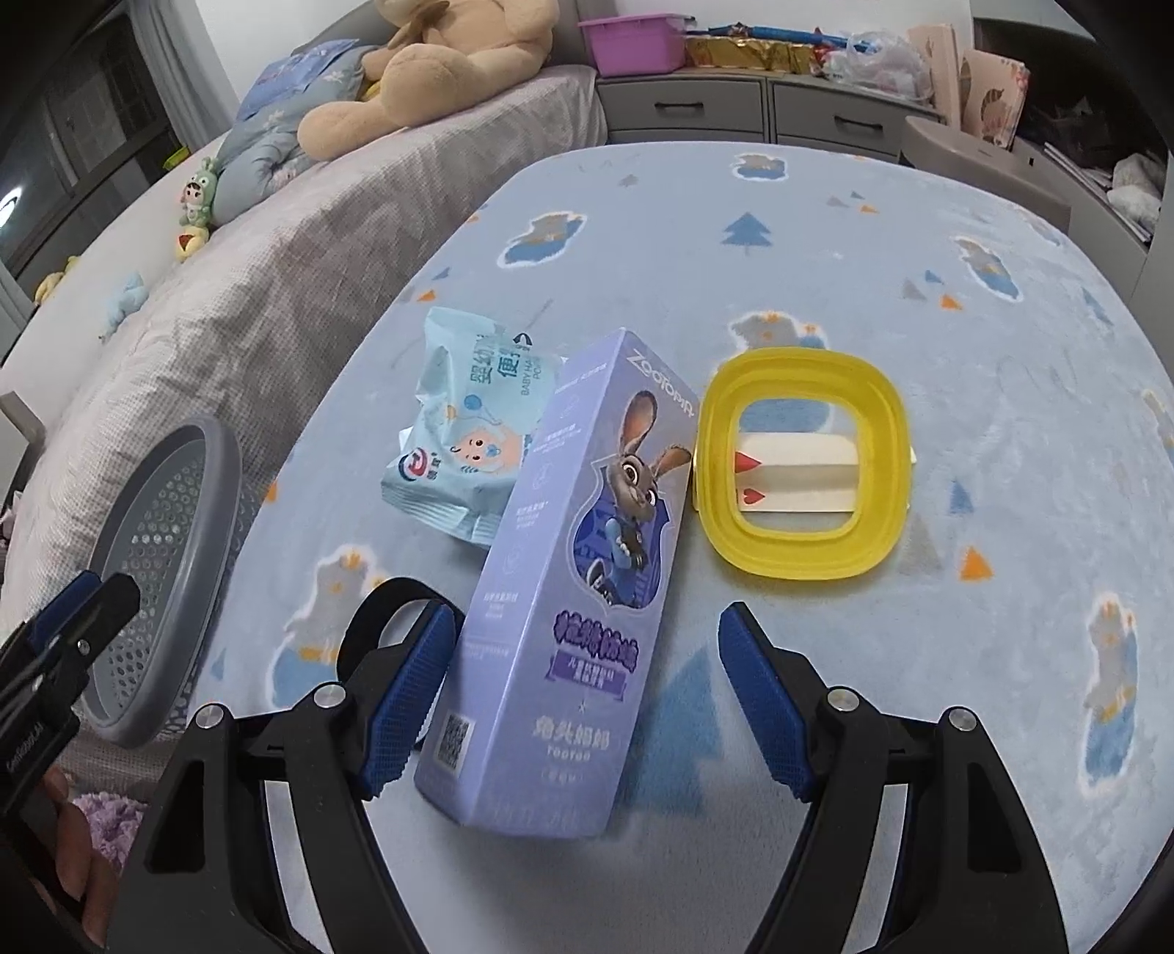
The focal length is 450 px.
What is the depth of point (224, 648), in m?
0.168
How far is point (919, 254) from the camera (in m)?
0.219
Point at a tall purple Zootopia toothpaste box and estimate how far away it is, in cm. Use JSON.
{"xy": [527, 740], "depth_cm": 8.8}
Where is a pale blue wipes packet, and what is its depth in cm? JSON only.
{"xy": [483, 392], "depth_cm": 15.7}
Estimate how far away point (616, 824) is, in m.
0.109
